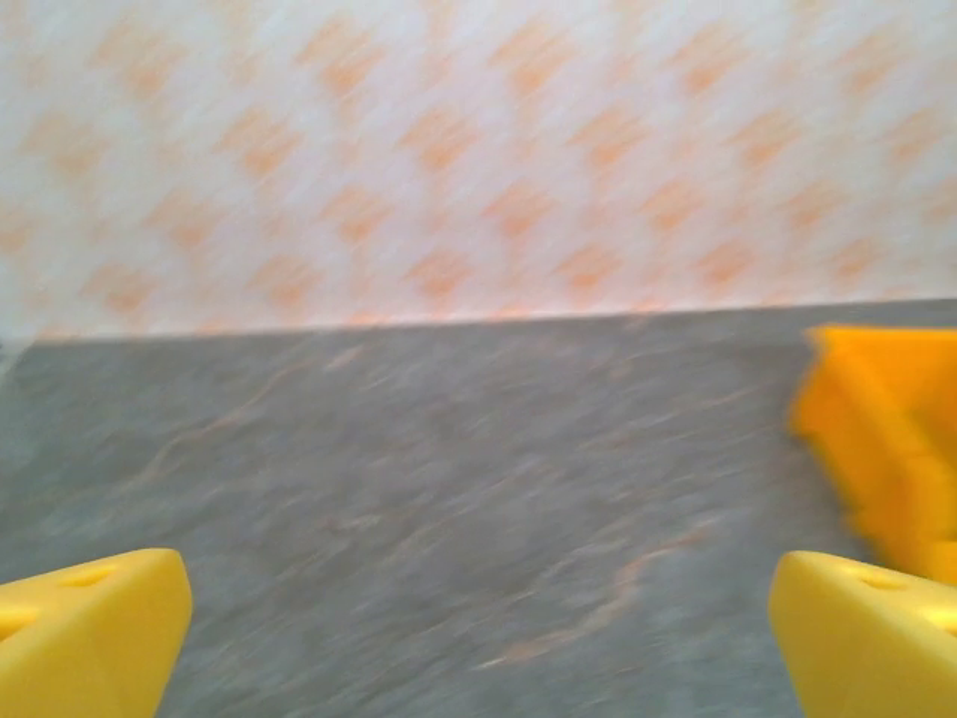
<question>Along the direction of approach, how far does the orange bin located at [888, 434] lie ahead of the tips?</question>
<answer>22.9 cm</answer>
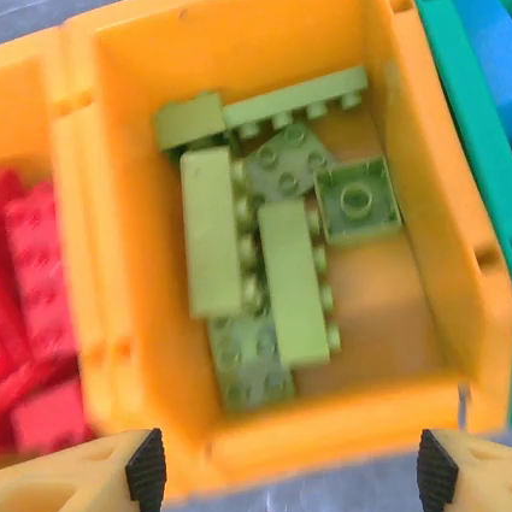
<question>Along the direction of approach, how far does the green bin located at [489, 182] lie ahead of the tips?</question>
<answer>6.6 cm</answer>
